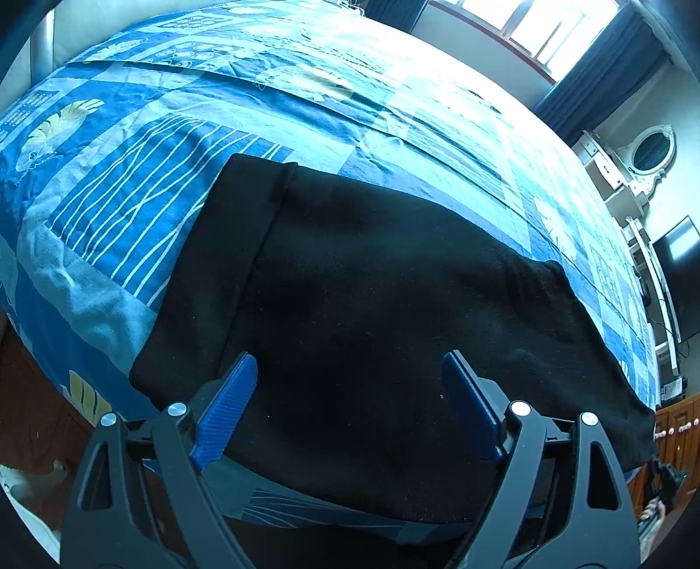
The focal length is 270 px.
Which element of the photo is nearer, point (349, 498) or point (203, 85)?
point (349, 498)

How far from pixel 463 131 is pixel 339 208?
327 mm

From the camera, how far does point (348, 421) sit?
111 mm

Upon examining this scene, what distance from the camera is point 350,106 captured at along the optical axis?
0.261 meters

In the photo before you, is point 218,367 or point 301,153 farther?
point 301,153

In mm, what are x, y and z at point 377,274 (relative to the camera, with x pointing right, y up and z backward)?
(14, 5, -138)

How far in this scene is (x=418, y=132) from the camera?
280 mm

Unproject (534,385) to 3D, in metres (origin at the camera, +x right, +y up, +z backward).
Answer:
(0.133, -0.074, -0.151)

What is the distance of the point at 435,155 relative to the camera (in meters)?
0.265

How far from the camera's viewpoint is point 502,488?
3.8cm

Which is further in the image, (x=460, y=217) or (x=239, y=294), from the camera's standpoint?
(x=460, y=217)

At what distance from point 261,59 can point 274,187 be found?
0.306m

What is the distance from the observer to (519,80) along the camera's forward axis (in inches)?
68.13

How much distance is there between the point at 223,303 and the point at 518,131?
80.6 centimetres

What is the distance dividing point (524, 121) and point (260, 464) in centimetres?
113.5

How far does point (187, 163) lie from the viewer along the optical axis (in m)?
0.155

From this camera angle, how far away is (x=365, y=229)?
14.8 centimetres

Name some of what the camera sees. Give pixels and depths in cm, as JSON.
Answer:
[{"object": "pants", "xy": [372, 315], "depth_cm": 13.1}, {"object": "bed", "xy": [306, 110], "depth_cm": 23.3}]
